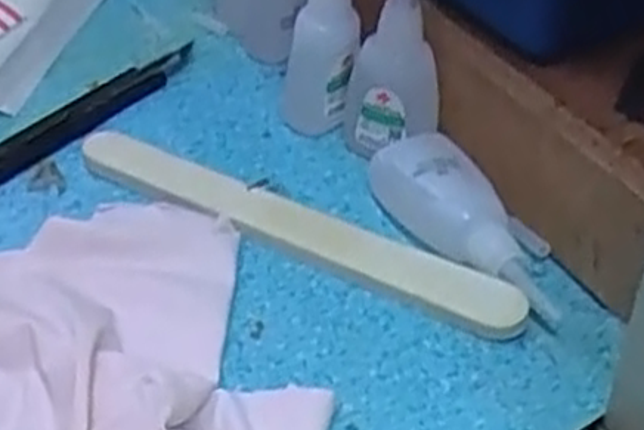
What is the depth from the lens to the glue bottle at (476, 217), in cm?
34.3
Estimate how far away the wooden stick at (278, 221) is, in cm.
35.5
